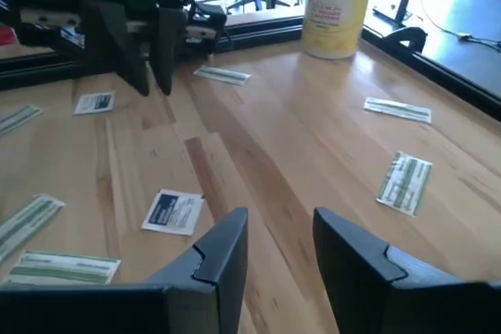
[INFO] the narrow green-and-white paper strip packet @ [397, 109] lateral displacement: 0.188 m to the right
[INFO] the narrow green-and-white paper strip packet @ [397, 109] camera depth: 0.424 m
